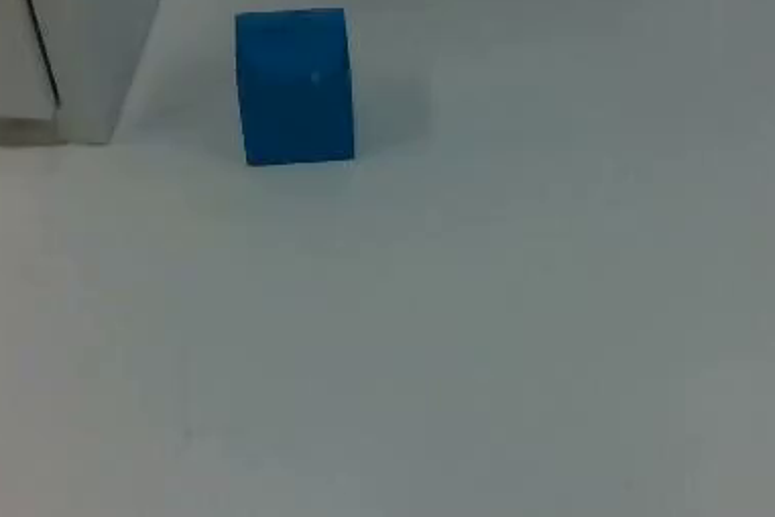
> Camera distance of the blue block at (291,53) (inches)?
20.7 inches, roughly.
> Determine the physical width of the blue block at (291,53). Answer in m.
Just about 0.047 metres.
